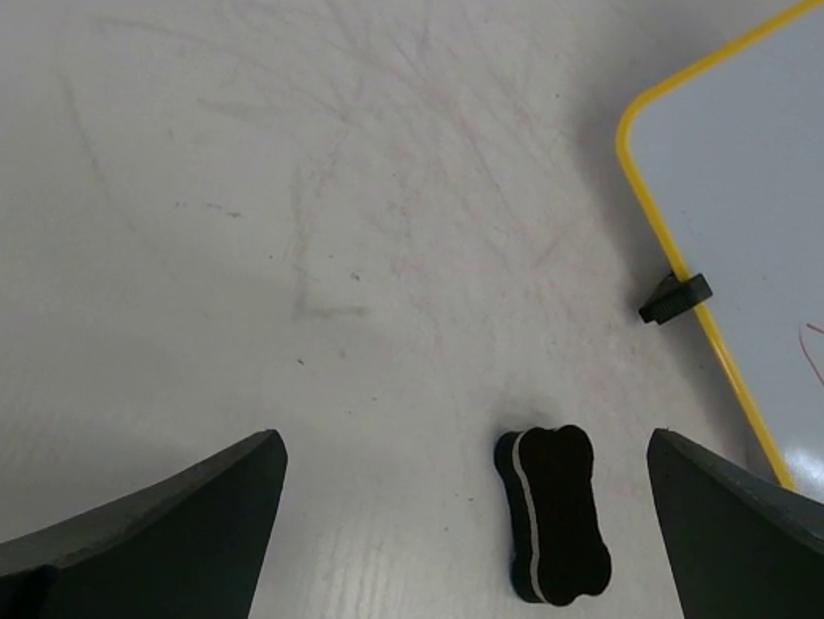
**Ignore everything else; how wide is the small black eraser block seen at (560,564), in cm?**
3.5 cm.

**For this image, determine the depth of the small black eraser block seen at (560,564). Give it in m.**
0.250 m.

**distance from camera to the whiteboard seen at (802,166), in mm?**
302 mm.

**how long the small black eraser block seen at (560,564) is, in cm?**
7.0 cm.

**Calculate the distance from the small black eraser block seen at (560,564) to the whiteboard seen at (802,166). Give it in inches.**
8.8 in.

